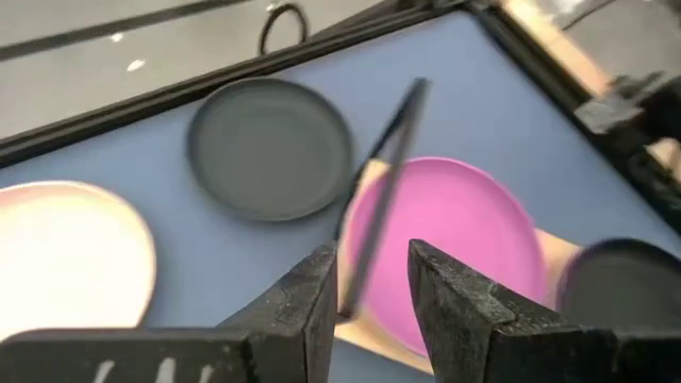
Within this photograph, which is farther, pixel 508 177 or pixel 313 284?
pixel 508 177

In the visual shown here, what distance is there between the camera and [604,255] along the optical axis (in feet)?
1.25

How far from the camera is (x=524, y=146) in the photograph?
538 millimetres

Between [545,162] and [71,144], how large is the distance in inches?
25.02

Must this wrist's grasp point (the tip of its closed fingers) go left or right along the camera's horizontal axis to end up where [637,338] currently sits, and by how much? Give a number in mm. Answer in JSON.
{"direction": "right", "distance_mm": 20}

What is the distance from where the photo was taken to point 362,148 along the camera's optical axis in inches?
18.30

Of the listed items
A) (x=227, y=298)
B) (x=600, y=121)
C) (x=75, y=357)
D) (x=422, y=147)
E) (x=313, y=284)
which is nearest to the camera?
(x=75, y=357)

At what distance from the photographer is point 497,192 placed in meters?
0.36

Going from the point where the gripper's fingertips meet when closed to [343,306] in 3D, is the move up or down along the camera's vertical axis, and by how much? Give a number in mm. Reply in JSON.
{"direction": "down", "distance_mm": 46}

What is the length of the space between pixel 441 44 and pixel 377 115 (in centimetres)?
21.3

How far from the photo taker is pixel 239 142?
0.42 meters

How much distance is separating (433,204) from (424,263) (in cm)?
29.0

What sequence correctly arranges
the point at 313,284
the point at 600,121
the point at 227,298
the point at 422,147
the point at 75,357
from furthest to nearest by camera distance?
the point at 600,121 > the point at 422,147 > the point at 227,298 > the point at 313,284 > the point at 75,357

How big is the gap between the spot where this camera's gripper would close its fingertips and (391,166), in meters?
0.14

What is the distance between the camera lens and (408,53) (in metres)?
0.56

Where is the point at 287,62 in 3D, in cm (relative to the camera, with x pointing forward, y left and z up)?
(48.4, 7.8, 18.7)

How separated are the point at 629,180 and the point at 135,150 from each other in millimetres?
725

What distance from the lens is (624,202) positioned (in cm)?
54.0

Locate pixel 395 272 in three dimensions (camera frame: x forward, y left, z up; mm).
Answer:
(328, -50, -75)

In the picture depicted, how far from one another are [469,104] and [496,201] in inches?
9.46

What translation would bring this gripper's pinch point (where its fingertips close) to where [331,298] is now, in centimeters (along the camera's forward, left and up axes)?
(-2.2, 1.3, -0.7)

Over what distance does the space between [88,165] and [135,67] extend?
1.26 m

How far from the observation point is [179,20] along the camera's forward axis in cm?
154.0

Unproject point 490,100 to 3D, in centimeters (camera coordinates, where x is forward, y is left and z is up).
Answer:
(56.2, -24.0, 15.4)

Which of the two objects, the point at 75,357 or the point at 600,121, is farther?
the point at 600,121

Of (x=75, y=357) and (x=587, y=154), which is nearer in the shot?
(x=75, y=357)

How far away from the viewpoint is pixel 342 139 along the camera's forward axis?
0.44 m
